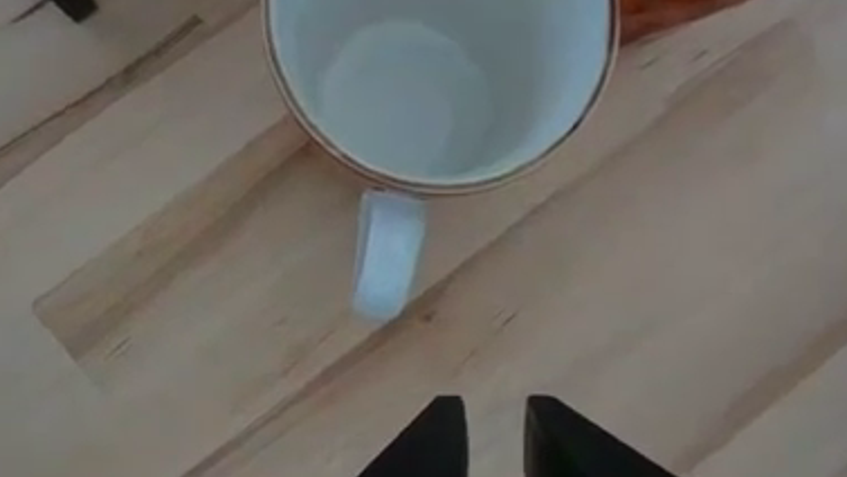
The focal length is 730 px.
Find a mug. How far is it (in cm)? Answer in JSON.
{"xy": [441, 19], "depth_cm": 28.8}
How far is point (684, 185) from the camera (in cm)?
32.2
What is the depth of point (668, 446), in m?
0.329
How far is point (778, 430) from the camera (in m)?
0.335
